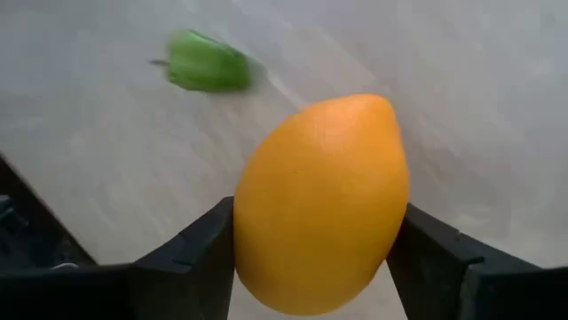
Input: So is the spot at pixel [295, 271] further from the camera than 6 cm, would you say? True or false?
Output: true
Input: Given the spot at pixel [345, 263] and the spot at pixel [530, 229], return the one closer to the camera. Use a full sentence.
Output: Of the spot at pixel [345, 263] and the spot at pixel [530, 229], the shallower in depth is the spot at pixel [345, 263].
Input: How far is the spot at pixel [544, 150] from the spot at pixel [65, 37]? Use a full sentence.
Output: The actual distance between the spot at pixel [544, 150] and the spot at pixel [65, 37] is close to 25.5 cm.
Input: Note to self: check how much farther the spot at pixel [65, 37] is from the camera than the spot at pixel [403, 60]. Use a full sentence.
Output: The spot at pixel [65, 37] sits deeper in the scene than the spot at pixel [403, 60], by 5.1 cm.
Input: Are the camera and the spot at pixel [544, 150] less than 6 cm apart? True or false?
Output: false
Input: what is distance between the spot at pixel [345, 263] and the spot at pixel [403, 60]
Use a full sentence.
Output: The direct distance between the spot at pixel [345, 263] and the spot at pixel [403, 60] works out to 8.9 cm.
